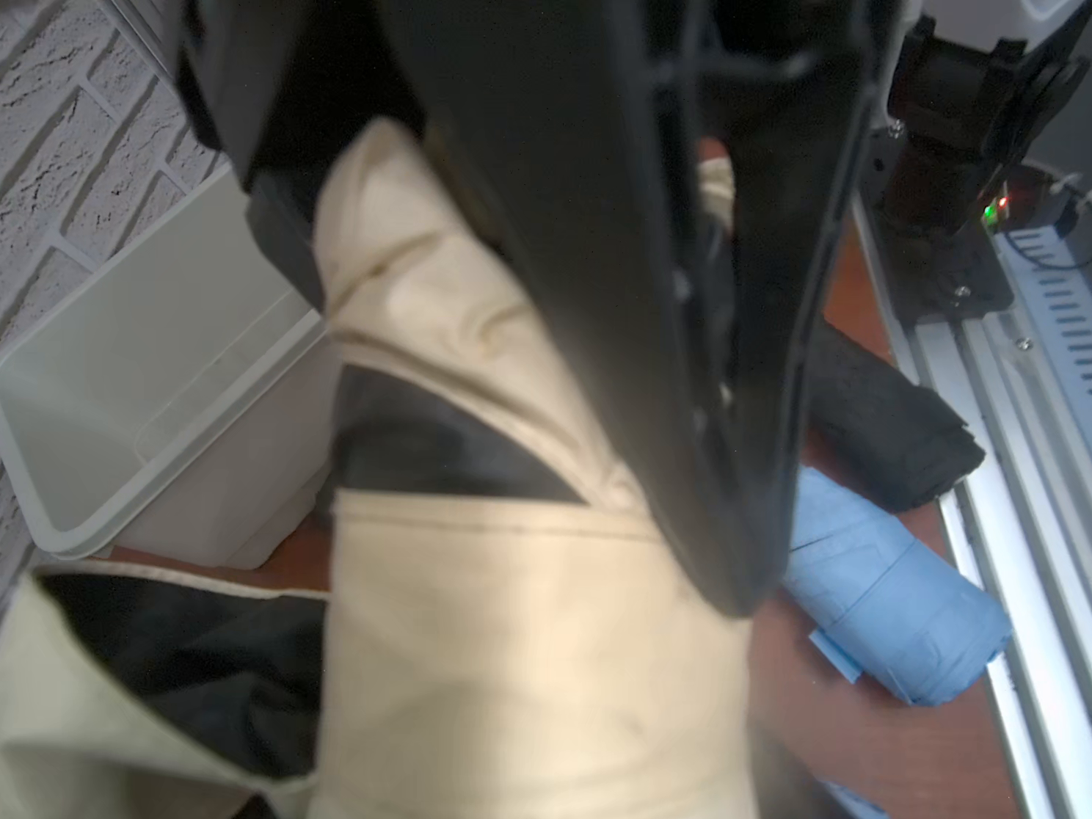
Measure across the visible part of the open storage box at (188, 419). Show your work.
Actual span ≈ 27.0 cm
Endpoints: (76, 290), (288, 533)
Span in the image = √((288 - 76)² + (533 - 290)²) = 322 px
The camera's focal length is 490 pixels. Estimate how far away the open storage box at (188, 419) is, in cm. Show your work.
Distance = focal length · actual span / span in the image = 490 · 27.0 / 322 = 41.1 cm
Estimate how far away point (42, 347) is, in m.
0.415
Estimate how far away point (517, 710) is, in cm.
5.2
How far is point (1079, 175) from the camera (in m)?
0.382
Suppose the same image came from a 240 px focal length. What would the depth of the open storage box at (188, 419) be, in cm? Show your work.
Distance = focal length · actual span / span in the image = 240 · 27.0 / 322 = 20.1 cm
